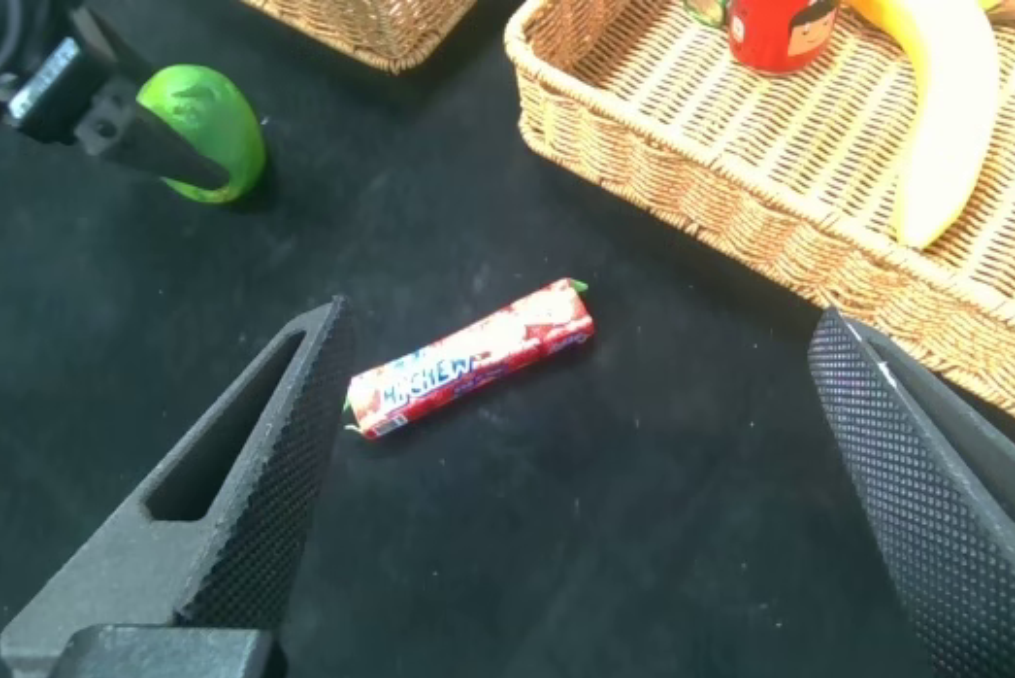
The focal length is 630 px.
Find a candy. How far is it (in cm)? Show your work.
Pixel: (542, 323)
Edge pixels: (353, 412), (584, 305)
Span in the image = sqrt((584 - 353)^2 + (412 - 305)^2) = 255 px
Physical span ≈ 12.6 cm
Depth = focal length * physical span / span in the image = 630 * 12.6 / 255 = 31.1 cm
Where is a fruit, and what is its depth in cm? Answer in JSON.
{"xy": [938, 28], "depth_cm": 32.8}
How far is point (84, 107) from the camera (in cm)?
27.1
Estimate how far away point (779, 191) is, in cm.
27.3
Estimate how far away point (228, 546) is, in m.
0.07
